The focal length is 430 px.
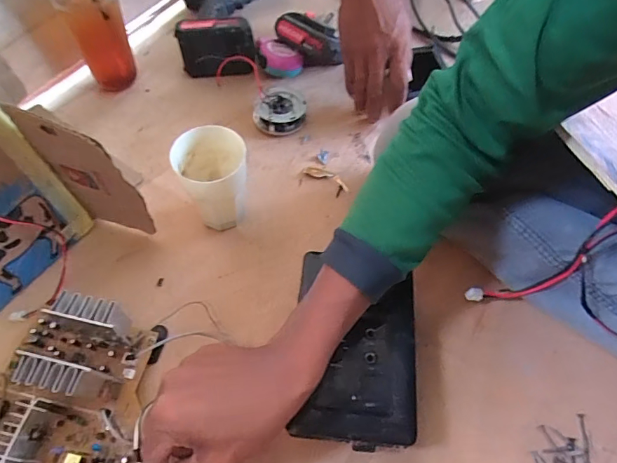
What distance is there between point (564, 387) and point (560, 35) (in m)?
0.34

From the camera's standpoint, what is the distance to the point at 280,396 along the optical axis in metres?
0.31

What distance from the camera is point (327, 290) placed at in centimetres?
33.2

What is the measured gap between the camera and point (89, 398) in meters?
0.39

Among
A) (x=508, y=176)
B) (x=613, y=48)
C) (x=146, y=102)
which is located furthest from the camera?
(x=146, y=102)

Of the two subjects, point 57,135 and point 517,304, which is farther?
point 517,304

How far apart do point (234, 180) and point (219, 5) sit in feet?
1.27

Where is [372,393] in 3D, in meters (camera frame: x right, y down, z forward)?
(0.055, 0.140, 0.372)

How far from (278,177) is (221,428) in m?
0.33

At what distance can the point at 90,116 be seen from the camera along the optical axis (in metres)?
0.58

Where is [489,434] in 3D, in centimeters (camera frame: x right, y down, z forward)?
(16.9, 19.0, 40.2)

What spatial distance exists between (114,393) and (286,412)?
18.8 centimetres

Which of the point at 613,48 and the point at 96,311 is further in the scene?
the point at 96,311

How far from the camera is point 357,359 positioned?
38.6 centimetres

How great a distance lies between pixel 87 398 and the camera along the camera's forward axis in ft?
1.29

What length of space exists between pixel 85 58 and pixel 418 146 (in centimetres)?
48.7

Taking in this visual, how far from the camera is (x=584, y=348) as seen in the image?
1.458 ft

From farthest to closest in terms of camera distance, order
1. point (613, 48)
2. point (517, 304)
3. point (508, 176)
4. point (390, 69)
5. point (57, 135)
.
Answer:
point (390, 69) > point (517, 304) > point (508, 176) > point (57, 135) > point (613, 48)

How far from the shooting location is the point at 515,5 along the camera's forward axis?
270mm

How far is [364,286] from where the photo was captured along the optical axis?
33.0cm

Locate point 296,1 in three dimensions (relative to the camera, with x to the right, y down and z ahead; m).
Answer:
(-0.020, -0.402, 0.752)

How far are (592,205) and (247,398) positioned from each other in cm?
35.7

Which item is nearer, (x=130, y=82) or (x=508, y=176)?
(x=508, y=176)
